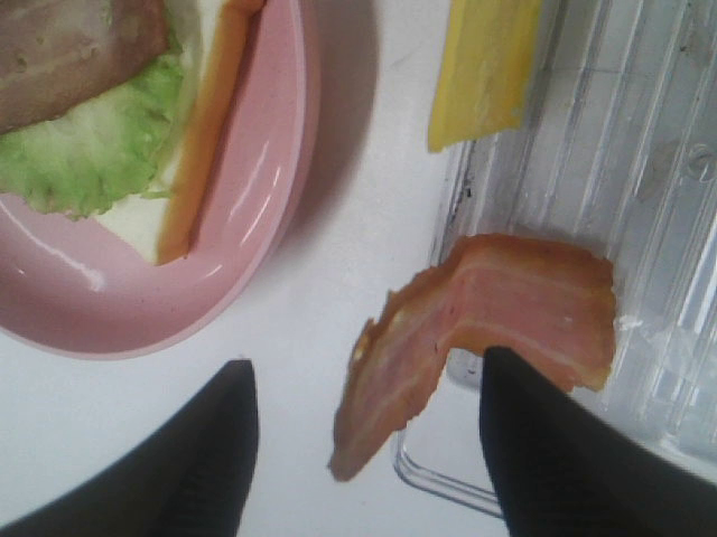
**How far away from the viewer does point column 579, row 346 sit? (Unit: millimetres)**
172

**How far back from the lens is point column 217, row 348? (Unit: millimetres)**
232

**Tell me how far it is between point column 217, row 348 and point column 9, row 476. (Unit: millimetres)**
156

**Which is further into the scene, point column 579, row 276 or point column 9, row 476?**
point column 9, row 476

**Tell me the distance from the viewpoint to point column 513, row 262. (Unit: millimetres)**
174

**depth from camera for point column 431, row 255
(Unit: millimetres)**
196

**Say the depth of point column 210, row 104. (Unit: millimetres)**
185

